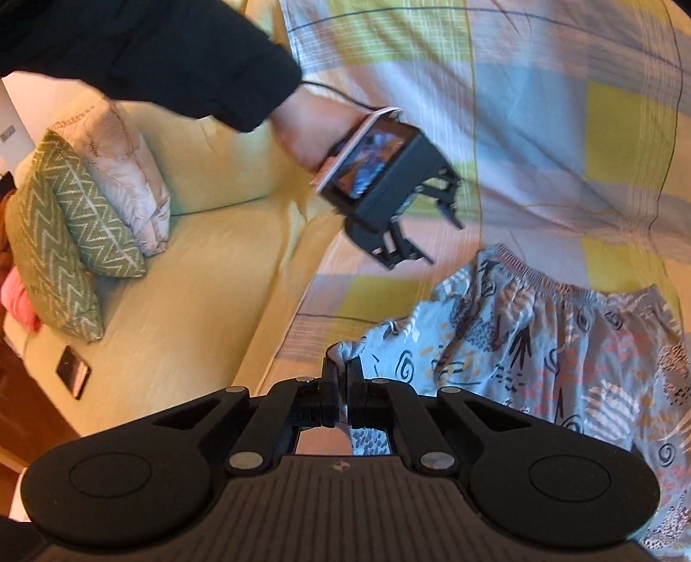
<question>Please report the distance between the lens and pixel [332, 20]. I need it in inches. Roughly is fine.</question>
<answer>~10 in.</answer>
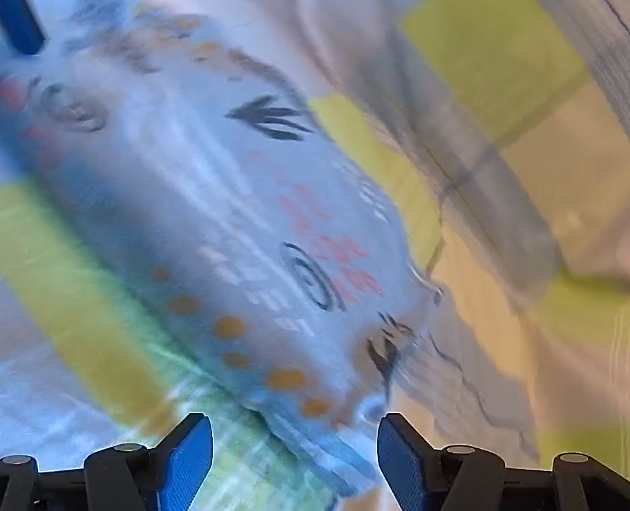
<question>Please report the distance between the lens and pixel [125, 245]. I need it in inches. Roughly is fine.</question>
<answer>~7 in.</answer>
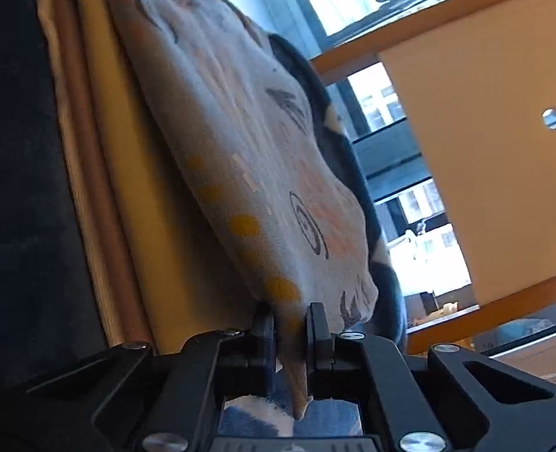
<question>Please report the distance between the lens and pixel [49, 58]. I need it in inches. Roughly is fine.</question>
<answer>~7 in.</answer>
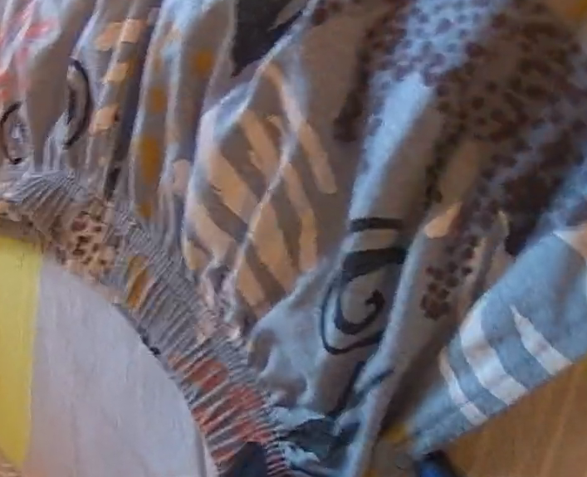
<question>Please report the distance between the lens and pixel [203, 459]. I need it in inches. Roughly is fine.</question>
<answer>~7 in.</answer>
